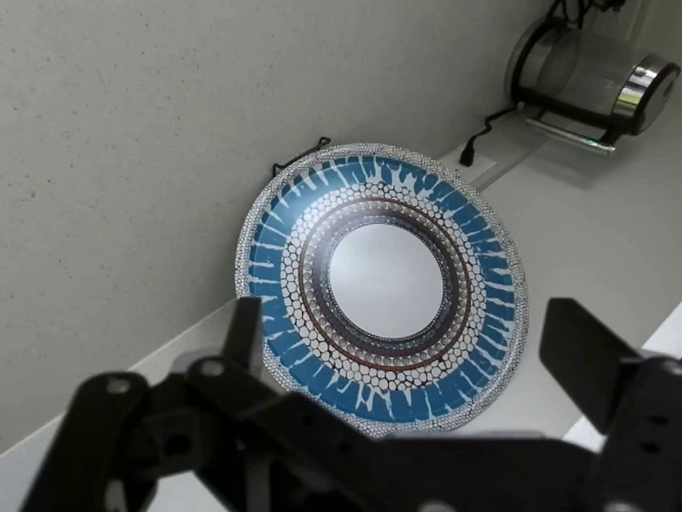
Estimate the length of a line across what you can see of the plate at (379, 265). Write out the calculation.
True size ≈ 42.3 cm
Opposite edges: (248, 214), (517, 361)
Apparent size = sqrt((517 - 248)^2 + (361 - 214)^2) = 307 px
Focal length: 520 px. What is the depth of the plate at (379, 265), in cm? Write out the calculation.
Depth = focal length * true size / apparent size = 520 * 42.3 / 307 = 71.6 cm
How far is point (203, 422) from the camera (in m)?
0.111
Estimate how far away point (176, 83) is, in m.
0.575
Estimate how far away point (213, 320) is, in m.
0.819
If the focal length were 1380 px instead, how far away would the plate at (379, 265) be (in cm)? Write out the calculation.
Depth = focal length * true size / apparent size = 1380 * 42.3 / 307 = 190.1 cm
